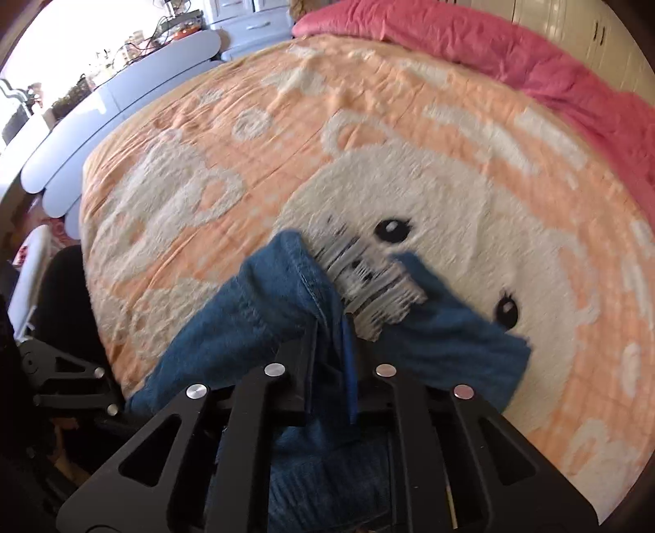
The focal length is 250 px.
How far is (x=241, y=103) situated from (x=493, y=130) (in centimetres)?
38.3

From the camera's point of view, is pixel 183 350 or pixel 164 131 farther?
pixel 164 131

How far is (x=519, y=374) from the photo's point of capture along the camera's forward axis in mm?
108

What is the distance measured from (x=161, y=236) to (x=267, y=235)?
11.5cm

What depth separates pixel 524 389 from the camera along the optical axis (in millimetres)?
124

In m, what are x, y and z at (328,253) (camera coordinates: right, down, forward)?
(0.001, -0.004, 0.139)

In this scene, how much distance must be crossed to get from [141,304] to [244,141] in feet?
0.711

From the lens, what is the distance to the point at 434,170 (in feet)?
0.748

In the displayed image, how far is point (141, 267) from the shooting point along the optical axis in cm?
19.3

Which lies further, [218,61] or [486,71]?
[218,61]

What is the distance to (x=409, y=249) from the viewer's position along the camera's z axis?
18.8cm

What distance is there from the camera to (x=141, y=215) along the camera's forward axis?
0.737 feet

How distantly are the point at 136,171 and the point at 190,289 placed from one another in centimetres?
23.9

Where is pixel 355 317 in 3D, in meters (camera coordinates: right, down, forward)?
(0.015, 0.030, 0.130)

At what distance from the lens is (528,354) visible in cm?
11.3

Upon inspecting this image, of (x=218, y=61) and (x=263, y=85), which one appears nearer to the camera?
(x=263, y=85)

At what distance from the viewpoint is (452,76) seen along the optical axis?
35.1cm

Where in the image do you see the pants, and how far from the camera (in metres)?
(254,311), 0.122 metres
